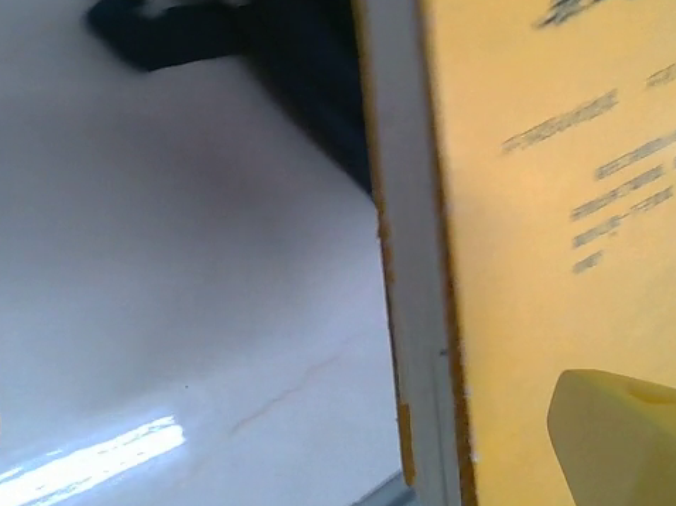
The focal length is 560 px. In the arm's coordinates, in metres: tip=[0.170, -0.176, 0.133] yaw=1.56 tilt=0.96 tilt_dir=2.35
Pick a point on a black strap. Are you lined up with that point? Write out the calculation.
Black strap: pixel (164, 16)
Going straight down, the gripper lands at: (5, 348)
Gap right in the image ~ 0.053 m
Gap up in the image ~ 0.131 m
Image right, in the arm's axes = (cos(yaw), sin(yaw)) = (cos(1.56), sin(1.56)) = (0.011, 1.000)
Image up, in the arm's axes = (-sin(yaw), cos(yaw)) = (-1.000, 0.011)
Move = gap right * image right + gap up * image up = 0.053 * (0.011, 1.000) + 0.131 * (-1.000, 0.011) = (-0.130, 0.054) m
New position = tip + move = (0.170, -0.176) + (-0.130, 0.054) = (0.040, -0.122) m
Distance to move = sqrt((-0.130)**2 + 0.054**2) = 0.141 m
Lined up (within 0.02 m)? 0.141 >= 0.02, so no
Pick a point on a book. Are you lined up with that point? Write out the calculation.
Book: pixel (573, 137)
Going straight down, the gripper lands at: (5, 348)
Gap right in the image ~ 0.052 m
Gap up in the image ~ 0.048 m
Image right, in the arm's axes = (cos(yaw), sin(yaw)) = (cos(1.56), sin(1.56)) = (0.011, 1.000)
Image up, in the arm's axes = (-sin(yaw), cos(yaw)) = (-1.000, 0.011)
Move = gap right * image right + gap up * image up = 0.052 * (0.011, 1.000) + 0.048 * (-1.000, 0.011) = (-0.047, 0.053) m
New position = tip + move = (0.170, -0.176) + (-0.047, 0.053) = (0.123, -0.123) m
Distance to move = sqrt((-0.047)**2 + 0.053**2) = 0.071 m
Lined up (within 0.02 m)? 0.071 >= 0.02, so no
